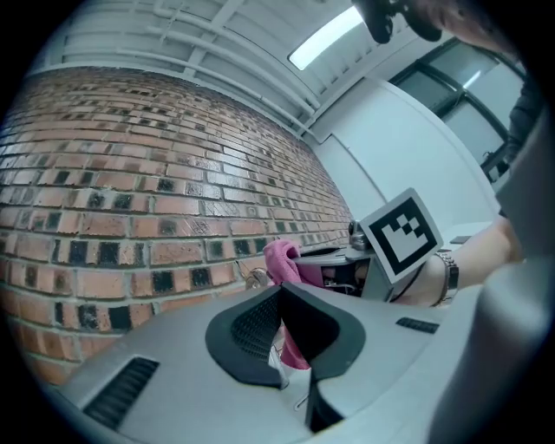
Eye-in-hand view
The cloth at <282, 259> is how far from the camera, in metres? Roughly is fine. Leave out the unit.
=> 0.16
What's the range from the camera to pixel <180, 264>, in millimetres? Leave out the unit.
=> 232
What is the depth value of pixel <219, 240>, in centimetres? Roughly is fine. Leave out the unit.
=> 32
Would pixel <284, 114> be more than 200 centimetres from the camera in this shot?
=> no
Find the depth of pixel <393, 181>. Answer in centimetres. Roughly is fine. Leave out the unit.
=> 103
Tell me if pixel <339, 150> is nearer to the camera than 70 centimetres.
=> no
